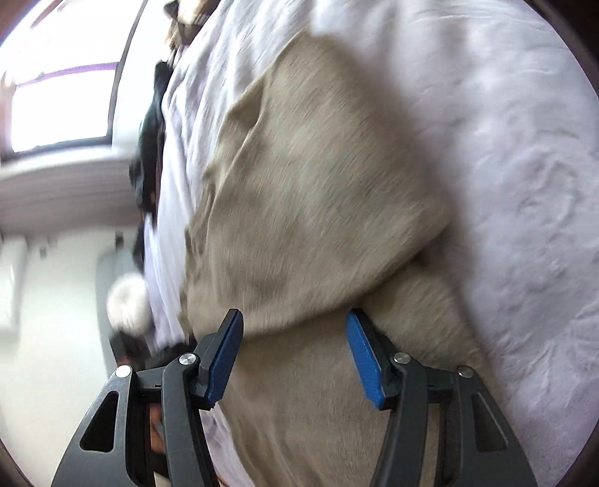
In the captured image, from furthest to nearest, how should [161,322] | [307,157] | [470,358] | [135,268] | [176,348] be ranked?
1. [135,268]
2. [161,322]
3. [176,348]
4. [307,157]
5. [470,358]

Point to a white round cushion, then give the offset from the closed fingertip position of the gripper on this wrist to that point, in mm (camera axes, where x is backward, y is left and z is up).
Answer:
(127, 304), offset (-988, 1014, -276)

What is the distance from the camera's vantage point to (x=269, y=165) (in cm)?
14.0

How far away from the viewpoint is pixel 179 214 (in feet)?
1.39

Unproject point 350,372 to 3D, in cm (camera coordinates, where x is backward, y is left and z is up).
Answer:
(-11.5, -3.3, -6.8)

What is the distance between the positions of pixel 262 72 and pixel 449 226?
0.18m

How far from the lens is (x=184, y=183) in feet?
1.27

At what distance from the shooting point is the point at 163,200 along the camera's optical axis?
0.57 m

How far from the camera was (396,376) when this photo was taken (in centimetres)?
7.0

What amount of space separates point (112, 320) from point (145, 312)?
0.26 m

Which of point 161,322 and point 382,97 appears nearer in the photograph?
point 382,97

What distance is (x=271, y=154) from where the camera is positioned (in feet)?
0.45

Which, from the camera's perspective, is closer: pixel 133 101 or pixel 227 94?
pixel 227 94

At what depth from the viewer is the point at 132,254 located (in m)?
1.39

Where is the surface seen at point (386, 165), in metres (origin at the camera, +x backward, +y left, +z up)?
(-0.088, -0.040, 0.038)

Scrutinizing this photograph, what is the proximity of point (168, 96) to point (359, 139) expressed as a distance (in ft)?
2.35

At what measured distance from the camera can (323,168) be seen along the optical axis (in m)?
0.11

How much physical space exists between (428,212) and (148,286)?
1.46 m

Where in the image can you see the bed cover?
(524,187)
